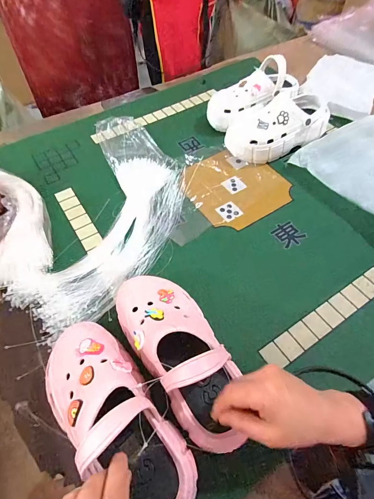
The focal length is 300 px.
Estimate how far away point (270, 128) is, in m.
0.644
